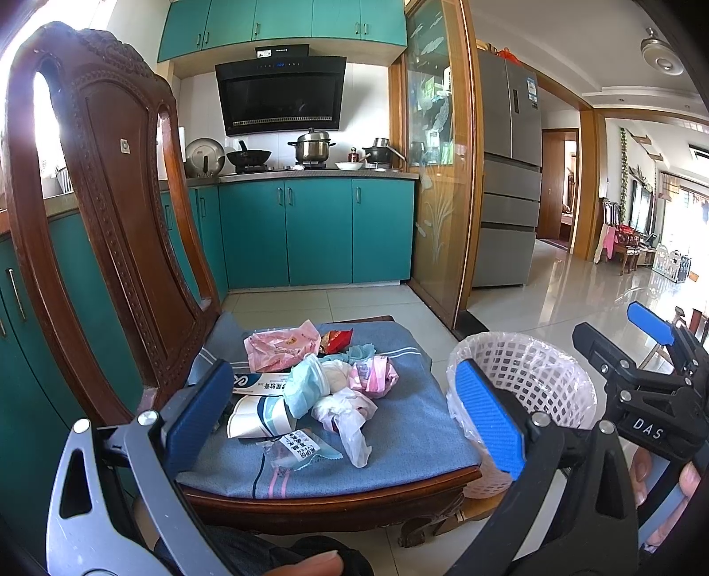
camera depth of the red packet:
0.48 meters
the spot at (505, 192) vs the spot at (210, 333) nearer:
the spot at (210, 333)
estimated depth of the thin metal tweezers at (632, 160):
no thin metal tweezers in this image
can see the crumpled white bag:
yes
nearer to lens (the spot at (399, 168) / the spot at (508, 452)):
the spot at (508, 452)
